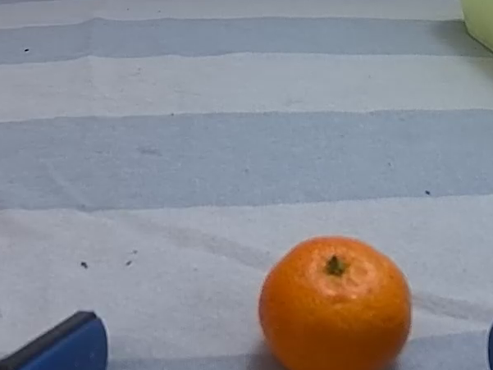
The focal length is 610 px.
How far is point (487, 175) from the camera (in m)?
0.23
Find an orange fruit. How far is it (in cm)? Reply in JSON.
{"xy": [333, 302], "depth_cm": 13.7}
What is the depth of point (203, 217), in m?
0.20
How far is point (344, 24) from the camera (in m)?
0.36
